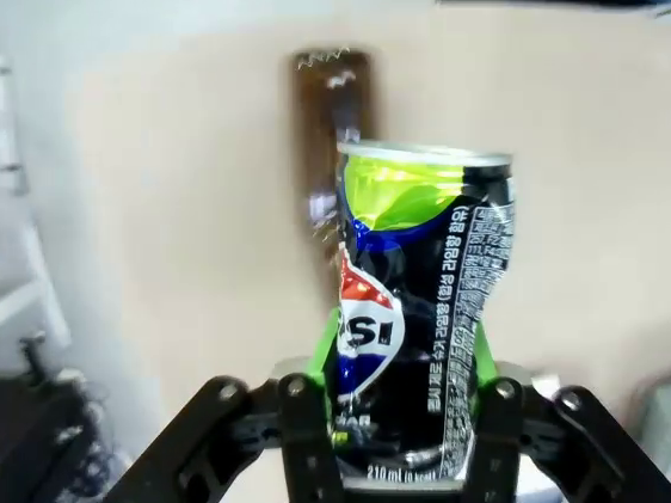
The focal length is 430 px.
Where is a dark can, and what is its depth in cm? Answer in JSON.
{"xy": [424, 212], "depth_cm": 10.5}
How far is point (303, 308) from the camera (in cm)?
30.6
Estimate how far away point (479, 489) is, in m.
0.076
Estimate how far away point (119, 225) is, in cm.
27.4
